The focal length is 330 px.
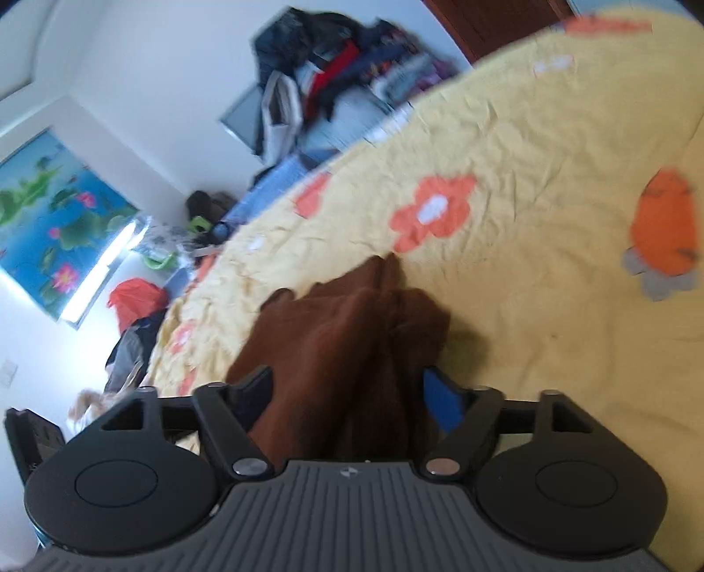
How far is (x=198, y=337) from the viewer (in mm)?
555

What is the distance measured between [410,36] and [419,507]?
2.350 meters

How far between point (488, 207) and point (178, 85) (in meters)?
2.811

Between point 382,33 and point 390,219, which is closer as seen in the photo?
point 390,219

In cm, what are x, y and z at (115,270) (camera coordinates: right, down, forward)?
(-179.6, -19.2, 206.1)

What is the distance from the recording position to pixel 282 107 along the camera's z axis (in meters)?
1.593

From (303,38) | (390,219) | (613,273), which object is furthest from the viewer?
(303,38)

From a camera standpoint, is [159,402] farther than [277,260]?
No

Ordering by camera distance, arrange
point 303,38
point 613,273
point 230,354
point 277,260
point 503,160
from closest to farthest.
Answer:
1. point 613,273
2. point 503,160
3. point 230,354
4. point 277,260
5. point 303,38

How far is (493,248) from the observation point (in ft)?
0.681

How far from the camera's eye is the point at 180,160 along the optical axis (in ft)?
8.333

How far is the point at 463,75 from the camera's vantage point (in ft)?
1.410

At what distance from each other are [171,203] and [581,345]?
3.219m

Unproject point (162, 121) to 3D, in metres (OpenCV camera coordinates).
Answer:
(-1.626, -1.521, 2.234)

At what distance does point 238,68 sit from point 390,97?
1218 mm

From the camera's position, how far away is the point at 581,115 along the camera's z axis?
202 millimetres

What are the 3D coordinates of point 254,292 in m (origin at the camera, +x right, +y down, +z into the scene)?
(-0.140, -0.005, 0.476)

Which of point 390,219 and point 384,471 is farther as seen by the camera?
point 390,219

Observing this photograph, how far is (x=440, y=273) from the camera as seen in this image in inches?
9.16

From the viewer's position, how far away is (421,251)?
263 millimetres

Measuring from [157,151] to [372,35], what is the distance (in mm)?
2151

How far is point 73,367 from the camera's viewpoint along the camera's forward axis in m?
1.592

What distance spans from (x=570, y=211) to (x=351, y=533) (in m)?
0.214
